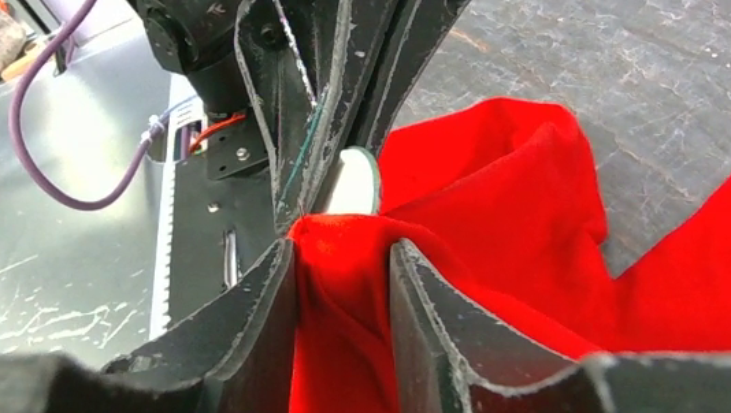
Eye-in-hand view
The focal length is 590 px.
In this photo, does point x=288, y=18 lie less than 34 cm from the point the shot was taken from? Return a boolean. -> true
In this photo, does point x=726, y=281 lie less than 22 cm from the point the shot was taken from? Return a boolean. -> false
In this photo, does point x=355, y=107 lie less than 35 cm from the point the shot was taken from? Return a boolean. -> true
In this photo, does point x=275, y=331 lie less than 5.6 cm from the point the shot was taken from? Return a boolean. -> false
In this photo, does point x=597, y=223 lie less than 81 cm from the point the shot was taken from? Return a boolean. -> true
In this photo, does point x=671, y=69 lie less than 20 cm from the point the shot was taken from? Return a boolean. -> false
